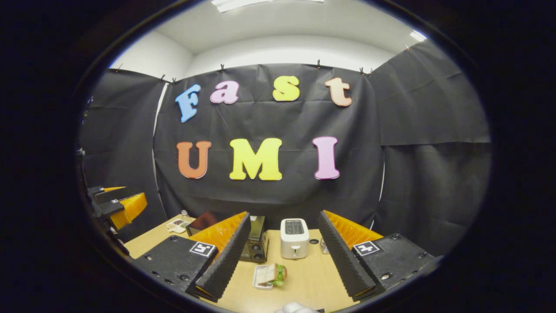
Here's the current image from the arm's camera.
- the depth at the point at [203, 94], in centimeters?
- 89.4 cm.
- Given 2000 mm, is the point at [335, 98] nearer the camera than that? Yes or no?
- Yes.
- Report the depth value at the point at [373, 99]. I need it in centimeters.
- 83.8 cm.
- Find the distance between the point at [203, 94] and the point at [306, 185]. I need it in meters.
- 1.128 m.
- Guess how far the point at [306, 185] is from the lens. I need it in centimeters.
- 85.8 cm.
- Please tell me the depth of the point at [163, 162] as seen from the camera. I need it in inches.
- 35.4 in.
